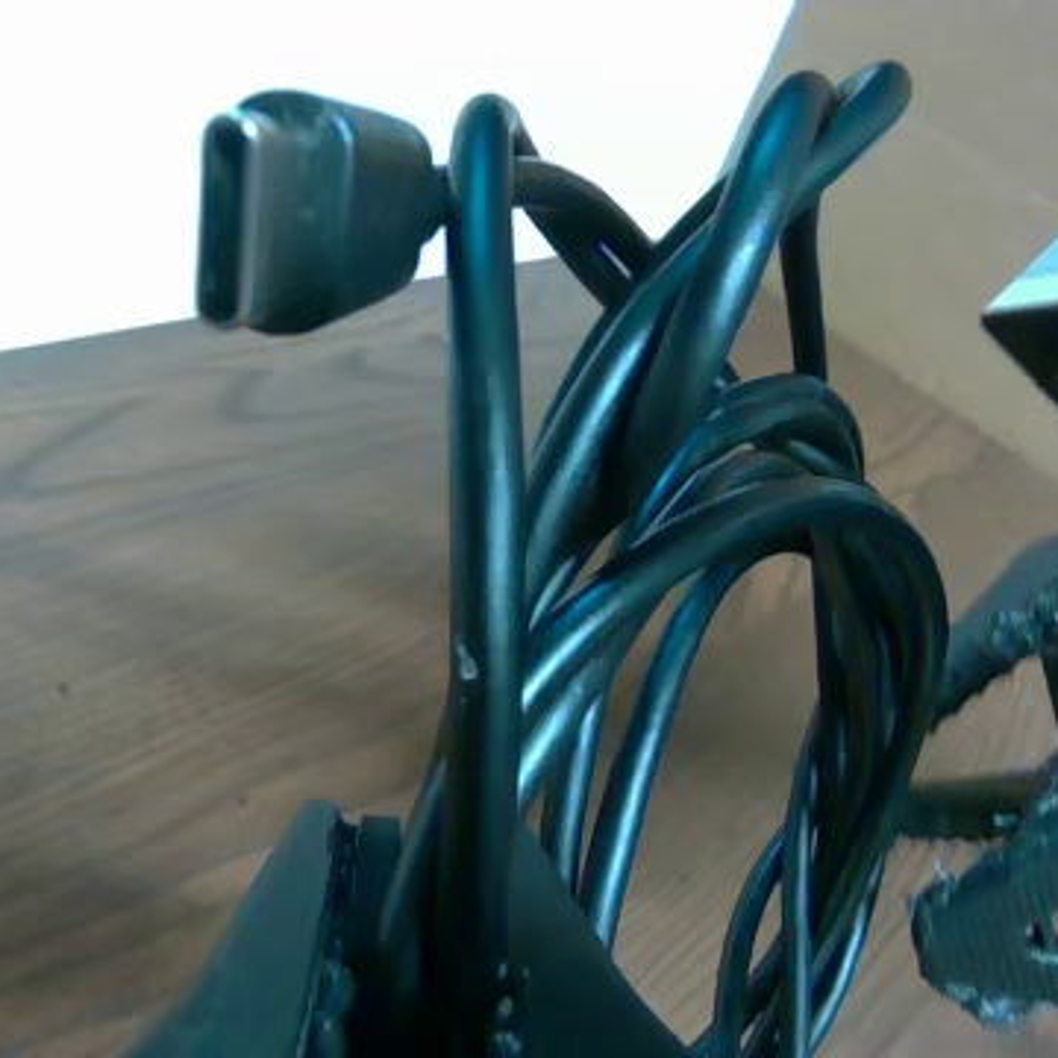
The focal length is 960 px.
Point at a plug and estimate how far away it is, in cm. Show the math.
Position in the image: (327, 189)
Edges: (317, 327), (328, 101)
Size in the image = sqrt((328 - 317)**2 + (327 - 101)**2) = 226 px
Real size ~ 1.7 cm
Distance = focal length * real size / size in the image = 960 * 1.7 / 226 = 7.2 cm
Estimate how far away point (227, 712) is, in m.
0.39
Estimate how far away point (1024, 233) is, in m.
0.70
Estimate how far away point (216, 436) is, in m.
0.51
